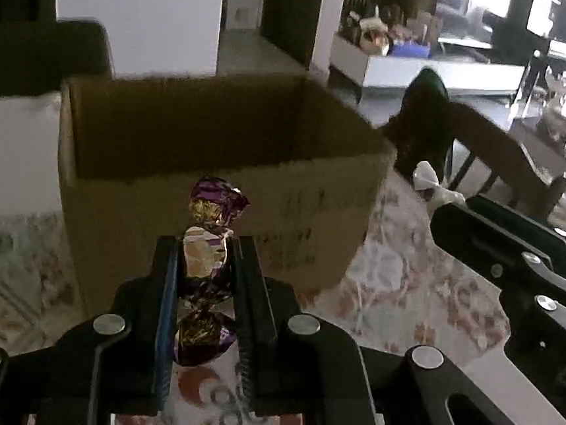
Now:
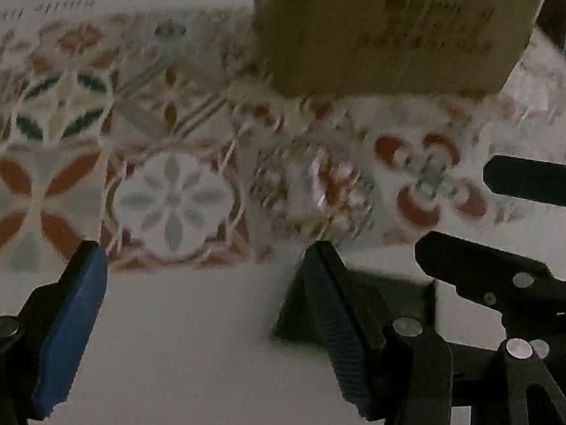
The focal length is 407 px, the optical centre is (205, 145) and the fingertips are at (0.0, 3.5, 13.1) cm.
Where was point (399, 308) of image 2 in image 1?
out of view
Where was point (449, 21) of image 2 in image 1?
[258, 250]
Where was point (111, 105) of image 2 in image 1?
out of view
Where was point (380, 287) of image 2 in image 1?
out of view
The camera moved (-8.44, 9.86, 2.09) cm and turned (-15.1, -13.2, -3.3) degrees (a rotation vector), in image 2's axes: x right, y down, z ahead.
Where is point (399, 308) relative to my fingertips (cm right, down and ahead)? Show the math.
In image 1: out of view, so can't triangulate
Estimated depth ≈ 18.5 cm
Right of the camera ≈ 10.3 cm
Down from the camera ≈ 8.6 cm
From the fingertips = (right, down, depth) − fingertips = (10.3, 8.6, 18.5) − (0.0, 3.5, 13.1) = (10.3, 5.1, 5.4) cm
Between the fingers? no
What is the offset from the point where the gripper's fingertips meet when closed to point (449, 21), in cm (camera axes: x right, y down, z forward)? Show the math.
In image 1: (258, 250)
Lens distortion: too large to triangulate
Estimated depth ≈ 25.5 cm
Right of the camera ≈ 18.4 cm
Down from the camera ≈ -9.3 cm
From the fingertips = (right, down, depth) − fingertips = (18.4, -9.3, 25.5) − (0.0, 3.5, 13.1) = (18.4, -12.8, 12.4) cm
Between the fingers? no
